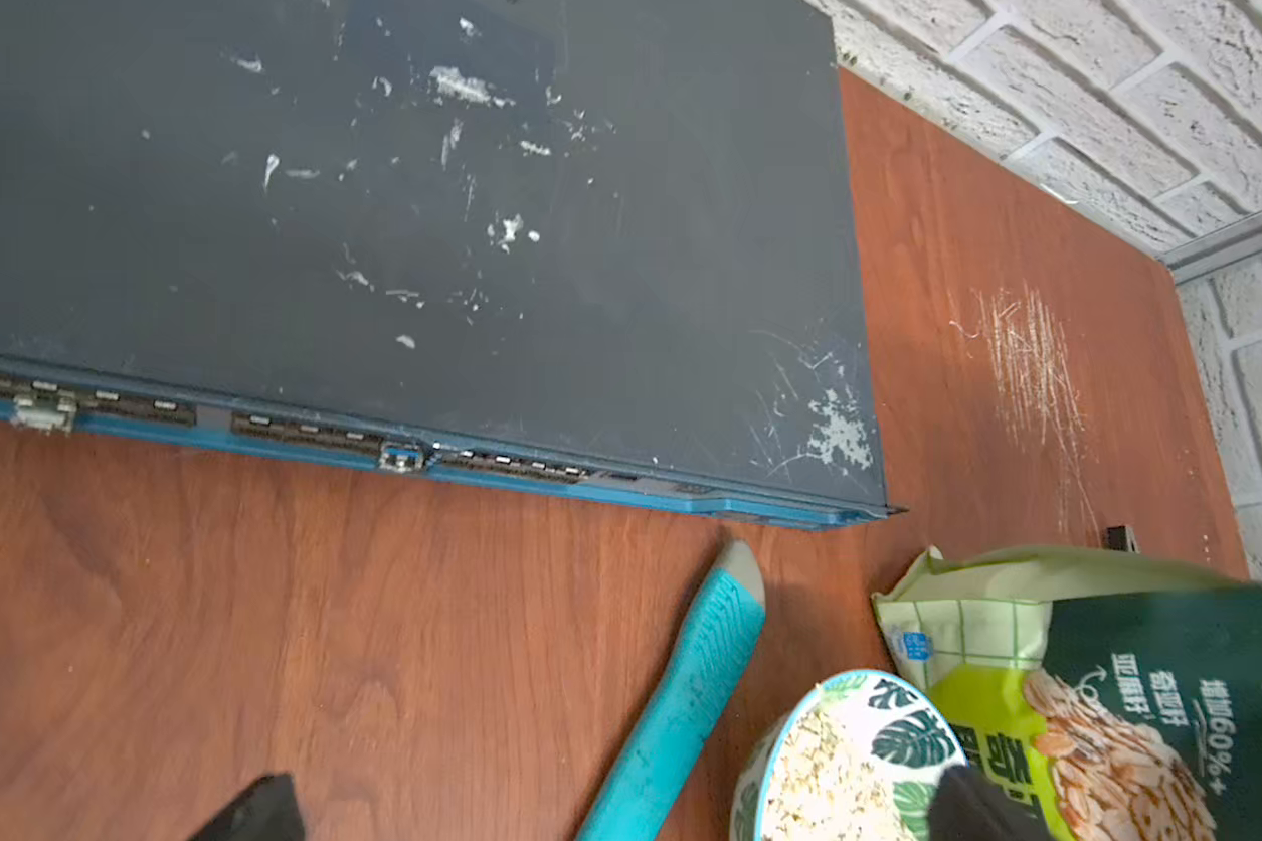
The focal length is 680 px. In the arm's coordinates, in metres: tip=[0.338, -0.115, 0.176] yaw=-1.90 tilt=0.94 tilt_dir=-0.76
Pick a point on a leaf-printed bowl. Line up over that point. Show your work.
Leaf-printed bowl: at (880, 710)
Going straight down, the gripper lands at: (381, 729)
Error right in the image ≈ 0.194 m
Error up in the image ≈ 0.002 m
Image right, in the arm's axes = (cos(yaw), sin(yaw)) = (cos(-1.90), sin(-1.90)) = (-0.323, -0.946)
Image up, in the arm's axes = (-sin(yaw), cos(yaw)) = (0.946, -0.323)
Move = error right * image right + error up * image up = 0.194 * (-0.323, -0.946) + 0.002 * (0.946, -0.323) = (-0.061, -0.184) m
Goal = tip + move = (0.338, -0.115) + (-0.061, -0.184) = (0.277, -0.299) m
Length of the move = sqrt((-0.061)^2 + (-0.184)^2) = 0.194 m
Lined up before moving (within 0.02 m)? 0.194 >= 0.02, so no
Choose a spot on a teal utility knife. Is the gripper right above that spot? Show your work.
Teal utility knife: at (719, 635)
Going straight down, the gripper lands at: (381, 729)
Error right in the image ≈ 0.131 m
Error up in the image ≈ 0.030 m
Image right, in the arm's axes = (cos(yaw), sin(yaw)) = (cos(-1.90), sin(-1.90)) = (-0.323, -0.946)
Image up, in the arm's axes = (-sin(yaw), cos(yaw)) = (0.946, -0.323)
Move = error right * image right + error up * image up = 0.131 * (-0.323, -0.946) + 0.030 * (0.946, -0.323) = (-0.014, -0.134) m
Goal = tip + move = (0.338, -0.115) + (-0.014, -0.134) = (0.324, -0.249) m
Length of the move = sqrt((-0.014)^2 + (-0.134)^2) = 0.135 m
Lined up (within 0.02 m)? 0.135 >= 0.02, so no
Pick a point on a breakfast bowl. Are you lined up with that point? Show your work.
Breakfast bowl: at (840, 778)
Going straight down, the gripper lands at: (381, 729)
Error right in the image ≈ 0.181 m
Error up in the image ≈ -0.023 m
Image right, in the arm's axes = (cos(yaw), sin(yaw)) = (cos(-1.90), sin(-1.90)) = (-0.323, -0.946)
Image up, in the arm's axes = (-sin(yaw), cos(yaw)) = (0.946, -0.323)
Move = error right * image right + error up * image up = 0.181 * (-0.323, -0.946) + (-0.023) * (0.946, -0.323) = (-0.080, -0.164) m
Goal = tip + move = (0.338, -0.115) + (-0.080, -0.164) = (0.258, -0.279) m
Length of the move = sqrt((-0.080)^2 + (-0.164)^2) = 0.182 m
Lined up (within 0.02 m)? 0.182 >= 0.02, so no
